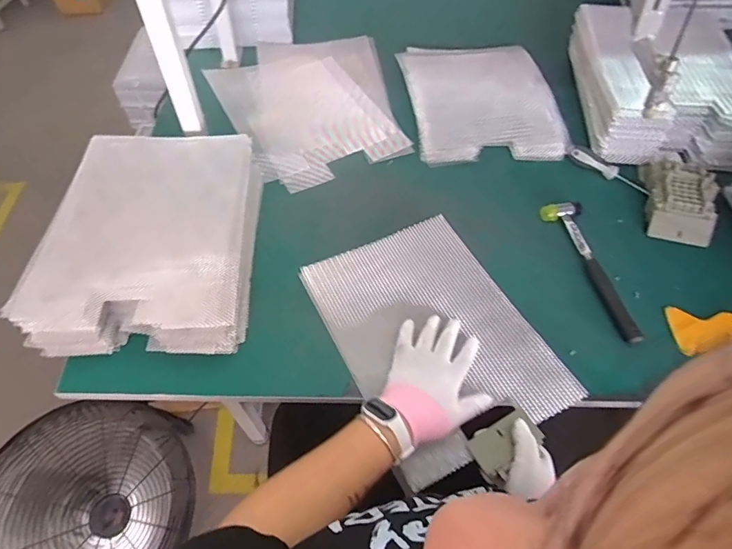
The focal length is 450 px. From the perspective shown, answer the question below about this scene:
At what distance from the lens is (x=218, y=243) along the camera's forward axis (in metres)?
0.594

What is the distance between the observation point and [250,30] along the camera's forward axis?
3.168 feet

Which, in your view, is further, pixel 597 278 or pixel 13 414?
pixel 13 414

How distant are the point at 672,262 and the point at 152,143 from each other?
2.612 ft

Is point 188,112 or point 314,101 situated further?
point 314,101

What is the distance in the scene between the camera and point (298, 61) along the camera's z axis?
0.953 metres

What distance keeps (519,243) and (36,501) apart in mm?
964

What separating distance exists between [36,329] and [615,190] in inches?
34.53

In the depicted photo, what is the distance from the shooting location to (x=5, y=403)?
1567 mm

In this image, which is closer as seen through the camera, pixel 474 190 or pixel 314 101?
pixel 474 190

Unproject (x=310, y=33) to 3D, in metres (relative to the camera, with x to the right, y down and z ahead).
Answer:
(-0.177, -0.760, 1.407)

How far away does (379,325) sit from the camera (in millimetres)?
636

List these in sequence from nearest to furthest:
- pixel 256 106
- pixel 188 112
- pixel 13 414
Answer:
pixel 188 112, pixel 256 106, pixel 13 414

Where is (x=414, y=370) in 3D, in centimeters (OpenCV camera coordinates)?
(5.8, 11.7, 55.9)

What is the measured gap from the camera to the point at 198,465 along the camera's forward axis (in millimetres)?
1145

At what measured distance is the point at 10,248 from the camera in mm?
1683

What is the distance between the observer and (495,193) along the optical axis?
2.535ft

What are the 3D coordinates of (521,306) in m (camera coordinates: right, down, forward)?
(0.217, 0.045, 0.650)

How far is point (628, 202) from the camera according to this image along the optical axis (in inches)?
30.05

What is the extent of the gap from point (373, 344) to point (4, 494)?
0.729 metres

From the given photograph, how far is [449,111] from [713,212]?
44.6 cm

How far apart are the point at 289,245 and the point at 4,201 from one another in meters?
1.636

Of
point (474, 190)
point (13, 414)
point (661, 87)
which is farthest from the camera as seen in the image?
point (13, 414)
